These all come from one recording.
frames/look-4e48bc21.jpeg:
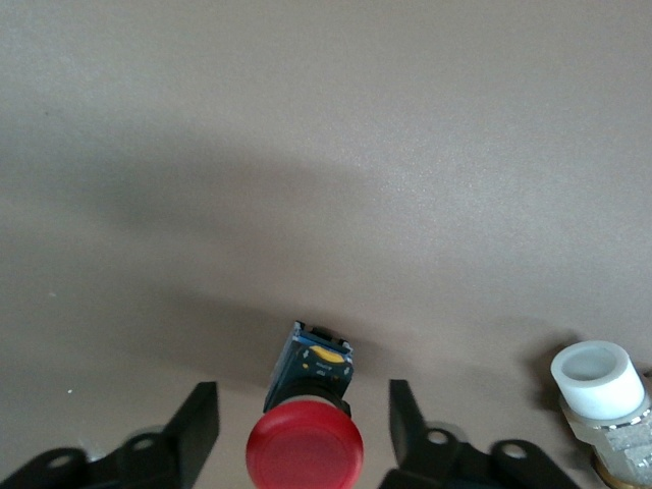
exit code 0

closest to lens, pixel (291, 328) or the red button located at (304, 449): The red button located at (304, 449)
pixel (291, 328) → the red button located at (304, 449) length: 3.0 inches
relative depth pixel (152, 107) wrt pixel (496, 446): 2.8 inches
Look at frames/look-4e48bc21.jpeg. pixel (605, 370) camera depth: 6.9 inches
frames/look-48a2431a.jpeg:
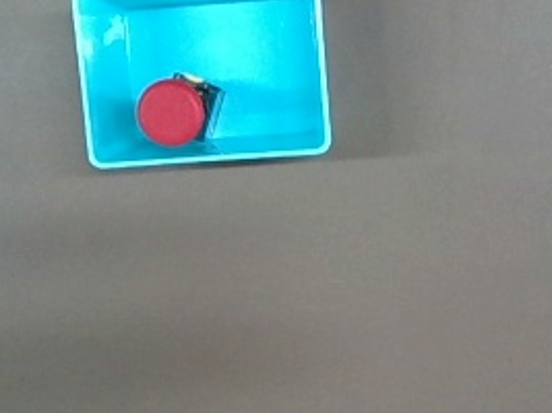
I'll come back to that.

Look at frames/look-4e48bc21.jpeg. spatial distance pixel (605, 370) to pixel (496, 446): 4.1 inches
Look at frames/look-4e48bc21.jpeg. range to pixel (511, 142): 7.3 inches
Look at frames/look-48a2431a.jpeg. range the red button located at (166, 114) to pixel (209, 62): 3.4 inches
